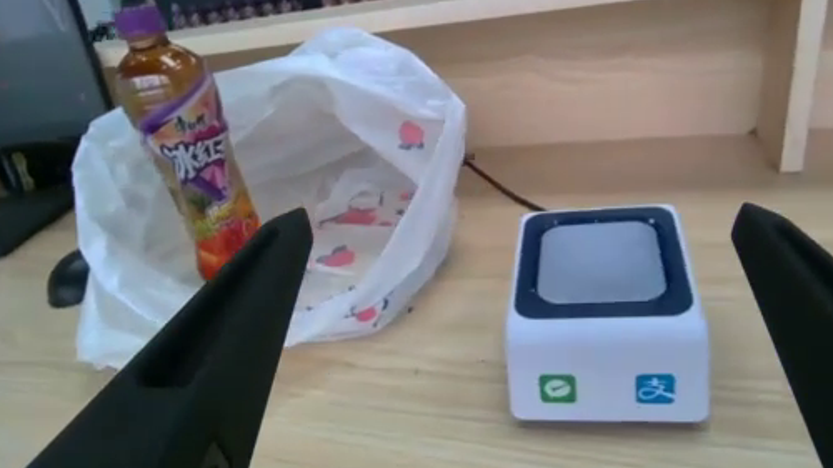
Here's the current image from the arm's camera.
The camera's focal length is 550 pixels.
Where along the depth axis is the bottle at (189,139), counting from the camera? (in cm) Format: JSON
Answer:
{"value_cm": 39.2}
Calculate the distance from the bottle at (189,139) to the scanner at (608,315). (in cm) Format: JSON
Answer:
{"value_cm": 32.3}
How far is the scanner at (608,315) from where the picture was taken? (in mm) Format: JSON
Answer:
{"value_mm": 261}
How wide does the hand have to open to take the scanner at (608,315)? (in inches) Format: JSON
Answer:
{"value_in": 3.6}
